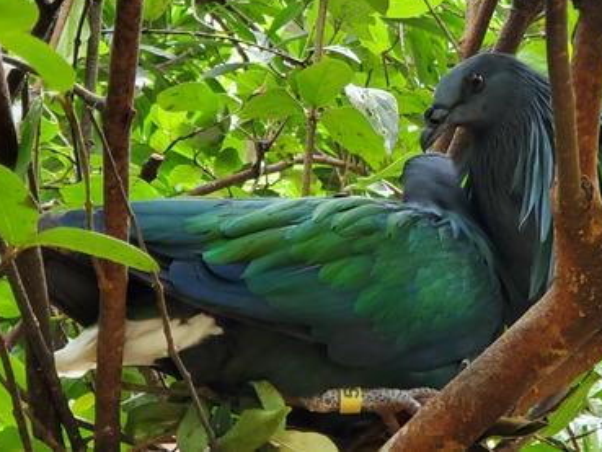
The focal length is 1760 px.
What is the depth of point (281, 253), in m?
1.212
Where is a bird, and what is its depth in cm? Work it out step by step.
Location: (299, 291)
Edges: (51, 297), (498, 284)
Apparent size = √((498 − 51)² + (297 − 284)²) = 447 px
True size ≈ 31.0 cm
Depth = focal length × true size / apparent size = 1760 × 31.0 / 447 = 122.1 cm
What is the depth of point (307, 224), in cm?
123.0
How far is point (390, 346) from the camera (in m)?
1.221
